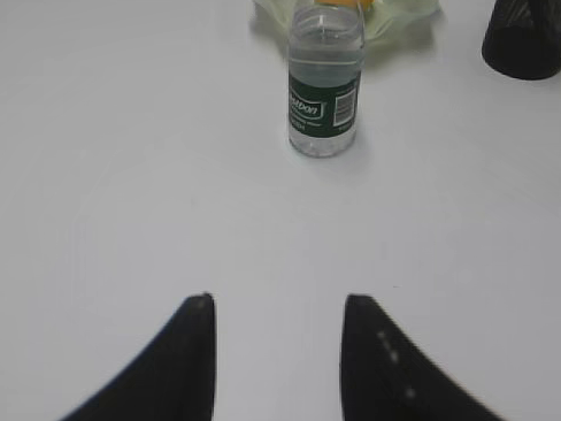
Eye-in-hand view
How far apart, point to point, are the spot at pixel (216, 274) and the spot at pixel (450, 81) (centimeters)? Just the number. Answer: 30.4
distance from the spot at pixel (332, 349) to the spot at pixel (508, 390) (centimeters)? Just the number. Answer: 10.8
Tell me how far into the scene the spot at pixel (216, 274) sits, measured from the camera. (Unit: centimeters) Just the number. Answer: 40.9
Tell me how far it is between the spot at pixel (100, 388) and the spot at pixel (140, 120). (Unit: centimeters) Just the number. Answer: 25.0
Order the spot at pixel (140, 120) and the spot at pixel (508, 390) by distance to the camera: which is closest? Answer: spot at pixel (508, 390)
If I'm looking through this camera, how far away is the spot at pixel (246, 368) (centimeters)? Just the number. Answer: 36.5
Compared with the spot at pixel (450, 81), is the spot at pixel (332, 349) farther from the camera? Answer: Nope
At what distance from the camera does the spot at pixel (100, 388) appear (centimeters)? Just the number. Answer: 35.7
